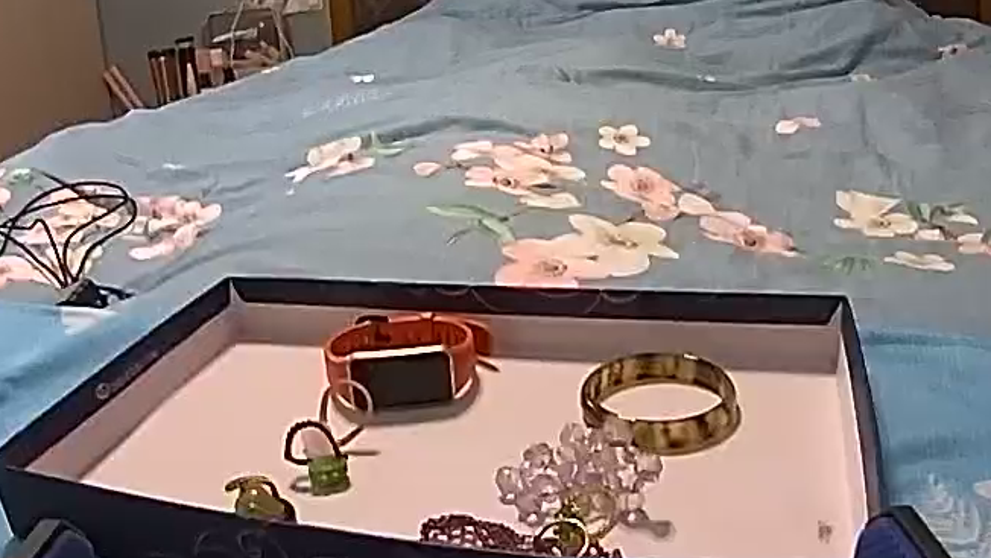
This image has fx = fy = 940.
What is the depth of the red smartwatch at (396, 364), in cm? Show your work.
True span ≈ 6.3 cm
Endpoints: (326, 364), (476, 364)
Span in the image = 476 - 326 = 150 px
Depth = focal length · true span / span in the image = 940 · 6.3 / 150 = 39.5 cm
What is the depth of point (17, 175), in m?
1.212
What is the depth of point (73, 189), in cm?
118.0
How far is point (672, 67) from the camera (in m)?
1.532
